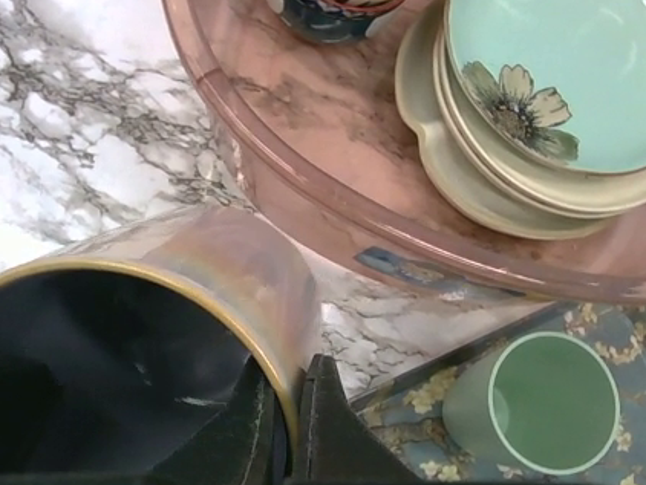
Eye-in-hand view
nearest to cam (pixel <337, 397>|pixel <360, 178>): pixel <337, 397>
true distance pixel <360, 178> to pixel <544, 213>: 136 mm
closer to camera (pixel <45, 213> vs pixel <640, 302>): pixel <640, 302>
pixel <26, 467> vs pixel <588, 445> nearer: pixel <26, 467>
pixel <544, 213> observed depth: 431 mm
